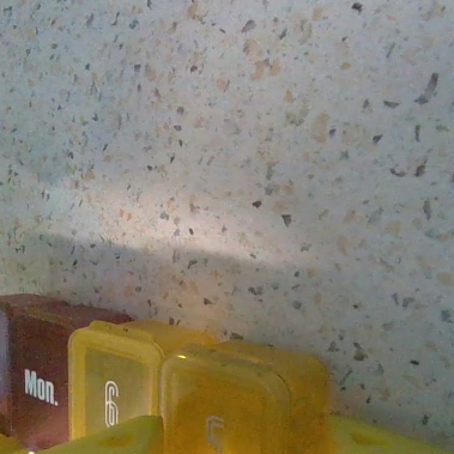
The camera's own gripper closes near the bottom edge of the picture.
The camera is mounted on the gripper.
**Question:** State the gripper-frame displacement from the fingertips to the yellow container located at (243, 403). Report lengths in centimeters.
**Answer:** right: 0.1 centimetres; up: 1.1 centimetres; back: 0.2 centimetres

